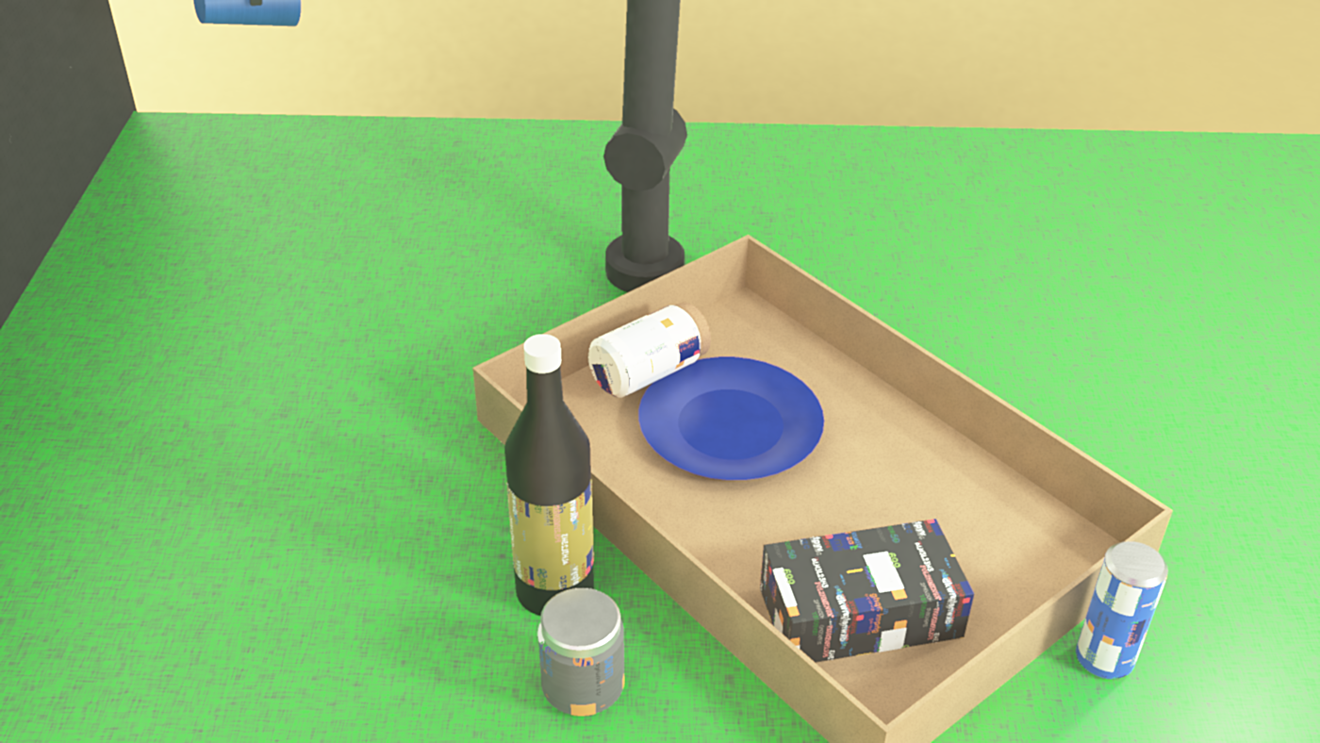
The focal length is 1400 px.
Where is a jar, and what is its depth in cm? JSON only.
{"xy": [649, 349], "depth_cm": 151.5}
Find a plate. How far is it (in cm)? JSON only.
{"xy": [732, 418], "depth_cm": 153.8}
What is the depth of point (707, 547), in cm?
139.6
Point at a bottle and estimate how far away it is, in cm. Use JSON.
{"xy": [548, 486], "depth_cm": 121.5}
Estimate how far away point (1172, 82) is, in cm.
385.2
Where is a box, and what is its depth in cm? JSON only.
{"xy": [866, 590], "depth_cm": 127.1}
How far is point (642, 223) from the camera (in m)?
1.673
